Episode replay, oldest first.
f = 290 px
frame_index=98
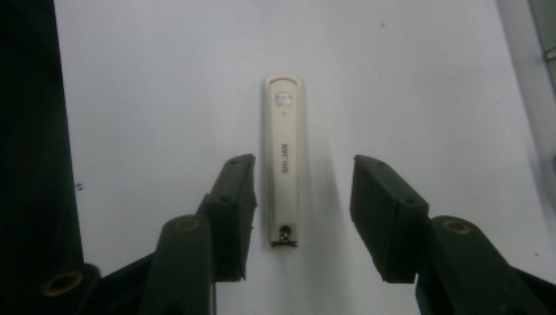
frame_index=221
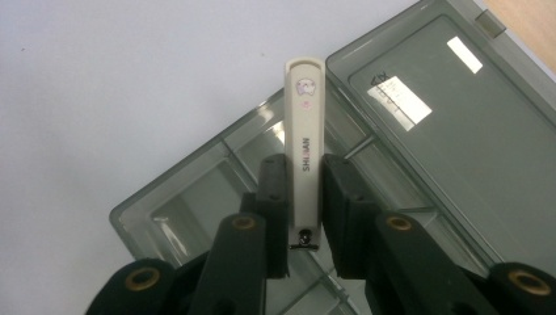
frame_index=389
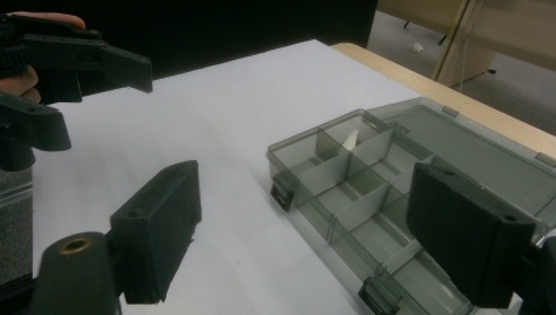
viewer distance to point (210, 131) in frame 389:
36.2 cm
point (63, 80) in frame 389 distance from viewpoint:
21.1 cm
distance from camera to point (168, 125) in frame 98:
12.1 cm
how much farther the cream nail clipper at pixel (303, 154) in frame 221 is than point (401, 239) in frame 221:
2.3 cm
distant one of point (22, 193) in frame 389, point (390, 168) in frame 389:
point (22, 193) in frame 389
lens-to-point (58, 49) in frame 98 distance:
12.1 cm
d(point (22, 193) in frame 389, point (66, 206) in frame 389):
120.4 cm
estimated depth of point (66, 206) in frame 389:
27.4 cm
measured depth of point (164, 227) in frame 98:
6.5 cm
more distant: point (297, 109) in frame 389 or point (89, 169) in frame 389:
point (297, 109) in frame 389
